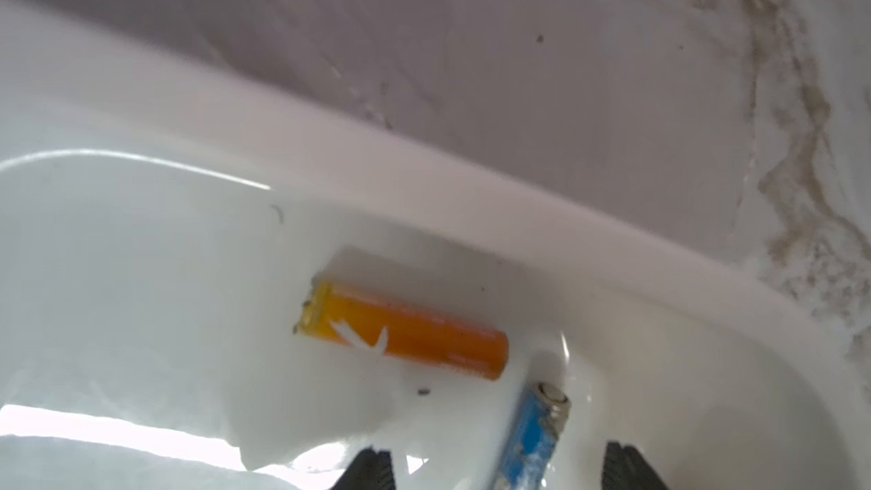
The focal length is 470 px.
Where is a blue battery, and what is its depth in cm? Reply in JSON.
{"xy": [521, 476], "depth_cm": 11.4}
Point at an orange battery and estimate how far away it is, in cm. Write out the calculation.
Position in the image: (405, 337)
Edge pixels: (303, 304), (508, 355)
Span in pixels = sqrt((508 - 303)^2 + (355 - 304)^2) = 211 px
Real span: about 4.5 cm
Distance = focal length * real span / span in pixels = 470 * 4.5 / 211 = 10.0 cm
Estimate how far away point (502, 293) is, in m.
0.11
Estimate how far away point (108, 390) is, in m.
0.09
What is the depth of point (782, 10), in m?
0.12
